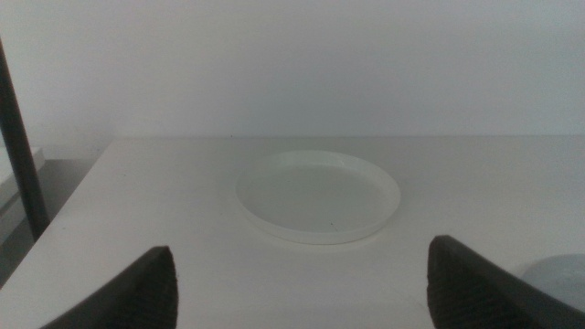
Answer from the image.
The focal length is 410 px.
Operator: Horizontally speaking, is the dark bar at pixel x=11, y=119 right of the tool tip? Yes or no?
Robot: no
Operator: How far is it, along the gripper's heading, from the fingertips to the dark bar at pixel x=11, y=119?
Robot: 27.2 cm
